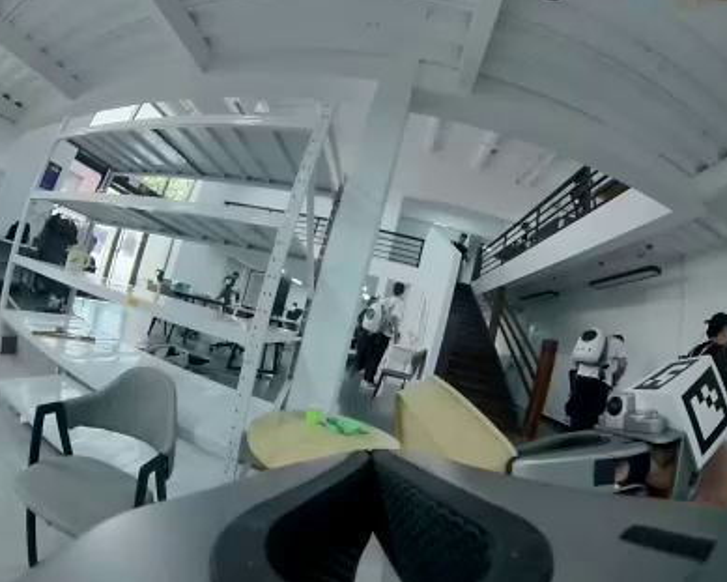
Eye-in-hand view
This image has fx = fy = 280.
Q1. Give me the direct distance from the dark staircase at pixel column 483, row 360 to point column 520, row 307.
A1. about 2.11 m

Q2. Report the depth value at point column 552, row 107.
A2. about 1.57 m

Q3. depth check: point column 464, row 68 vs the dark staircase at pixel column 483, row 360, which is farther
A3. the dark staircase at pixel column 483, row 360

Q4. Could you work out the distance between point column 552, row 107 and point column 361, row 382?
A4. about 4.28 m

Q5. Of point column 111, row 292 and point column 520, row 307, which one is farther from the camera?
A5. point column 520, row 307

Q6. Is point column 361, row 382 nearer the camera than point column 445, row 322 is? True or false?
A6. false

